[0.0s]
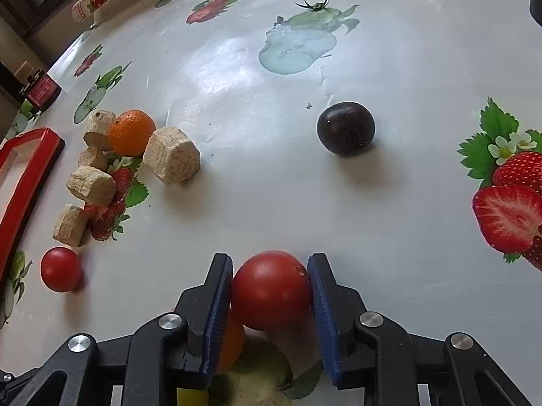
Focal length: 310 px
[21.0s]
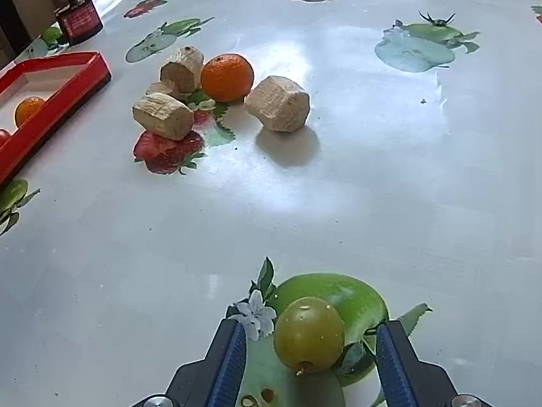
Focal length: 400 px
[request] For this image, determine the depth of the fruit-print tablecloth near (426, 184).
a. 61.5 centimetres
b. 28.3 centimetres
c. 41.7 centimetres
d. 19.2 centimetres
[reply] d
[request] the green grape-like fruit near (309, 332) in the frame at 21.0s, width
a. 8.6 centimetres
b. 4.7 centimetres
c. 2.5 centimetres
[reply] c
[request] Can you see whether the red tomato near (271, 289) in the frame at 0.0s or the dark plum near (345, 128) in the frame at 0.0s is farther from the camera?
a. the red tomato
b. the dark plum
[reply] b
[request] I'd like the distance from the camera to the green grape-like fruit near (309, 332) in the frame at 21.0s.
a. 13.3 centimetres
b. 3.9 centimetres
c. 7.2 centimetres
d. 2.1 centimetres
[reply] a
